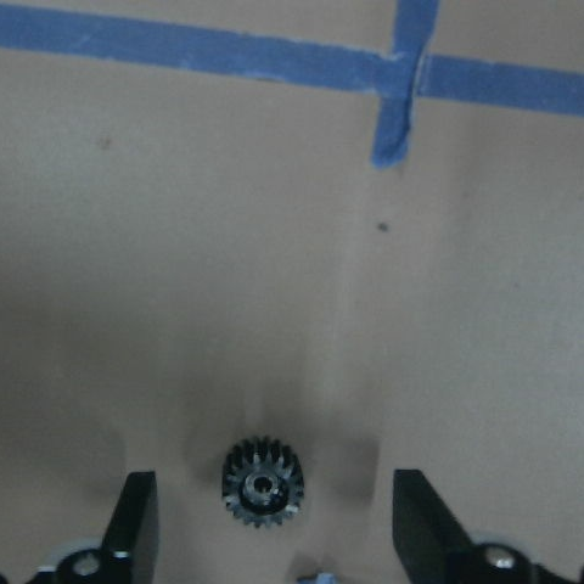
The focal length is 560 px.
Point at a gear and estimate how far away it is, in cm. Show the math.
Location: (263, 486)
Edges: (263, 438), (263, 524)
Apparent span = 524 - 438 = 86 px
True span ≈ 2.2 cm
Distance from the camera = focal length * true span / apparent span = 560 * 2.2 / 86 = 14.3 cm
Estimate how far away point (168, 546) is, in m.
0.164
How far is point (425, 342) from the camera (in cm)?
15.1
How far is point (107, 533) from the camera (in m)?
0.121
